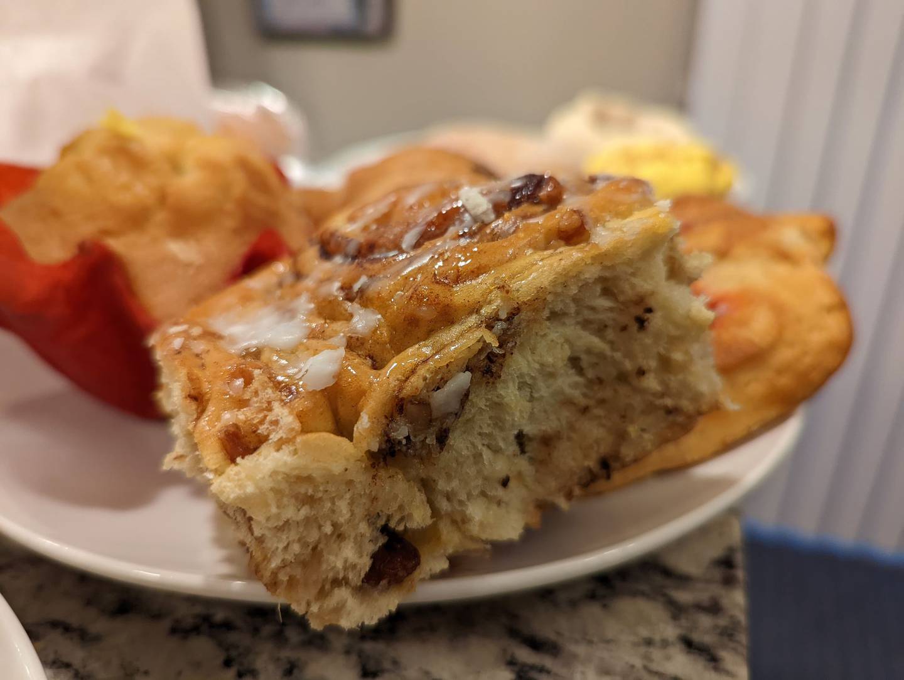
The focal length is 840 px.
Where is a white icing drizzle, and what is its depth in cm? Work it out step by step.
Pixel: (266, 325)
Edge pixels: (215, 330), (306, 318)
Size in the image = √((306 - 215)² + (330 - 318)²) = 92 px
Real size ≈ 1.5 cm
Depth = focal length · real size / size in the image = 840 · 1.5 / 92 = 13.7 cm
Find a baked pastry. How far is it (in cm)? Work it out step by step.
Pixel: (435, 376)
Edge pixels: (168, 466), (688, 258)
Size in the image = √((688 - 168)² + (466 - 258)²) = 560 px
Real size ≈ 8.5 cm
Depth = focal length · real size / size in the image = 840 · 8.5 / 560 = 12.8 cm
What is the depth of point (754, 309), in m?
0.168
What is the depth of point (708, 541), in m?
0.158
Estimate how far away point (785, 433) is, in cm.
16.1
